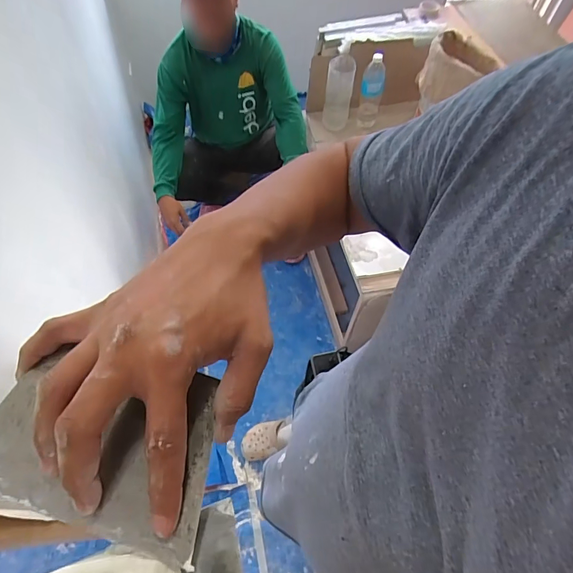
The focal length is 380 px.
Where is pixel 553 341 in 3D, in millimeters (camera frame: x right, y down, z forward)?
(141, 29, 204)

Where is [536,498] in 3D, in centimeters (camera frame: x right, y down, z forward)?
(13.6, 11.5, 20.7)

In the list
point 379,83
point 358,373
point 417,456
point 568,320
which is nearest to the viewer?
point 568,320

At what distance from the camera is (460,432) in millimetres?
251

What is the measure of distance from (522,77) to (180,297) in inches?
9.72

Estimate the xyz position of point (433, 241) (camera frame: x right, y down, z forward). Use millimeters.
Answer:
(107, -32, 282)

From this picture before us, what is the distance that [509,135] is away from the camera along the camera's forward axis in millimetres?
236

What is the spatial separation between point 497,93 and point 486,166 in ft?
0.16

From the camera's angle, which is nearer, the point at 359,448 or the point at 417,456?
the point at 417,456

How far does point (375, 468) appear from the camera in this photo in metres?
0.32

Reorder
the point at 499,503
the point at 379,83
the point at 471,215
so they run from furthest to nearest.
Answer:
the point at 379,83 > the point at 471,215 > the point at 499,503

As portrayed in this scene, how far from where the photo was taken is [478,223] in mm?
245

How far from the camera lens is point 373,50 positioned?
1.45 metres

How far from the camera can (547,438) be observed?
8.09 inches

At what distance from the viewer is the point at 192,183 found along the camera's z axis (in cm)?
157.2

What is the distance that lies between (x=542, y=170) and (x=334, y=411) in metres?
0.28

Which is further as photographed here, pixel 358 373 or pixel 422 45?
pixel 422 45

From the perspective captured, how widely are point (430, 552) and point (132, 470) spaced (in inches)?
8.68

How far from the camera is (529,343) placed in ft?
0.70

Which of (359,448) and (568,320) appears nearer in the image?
(568,320)

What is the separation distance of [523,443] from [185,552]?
19.6 cm

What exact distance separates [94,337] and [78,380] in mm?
24

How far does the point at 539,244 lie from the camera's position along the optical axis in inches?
8.28
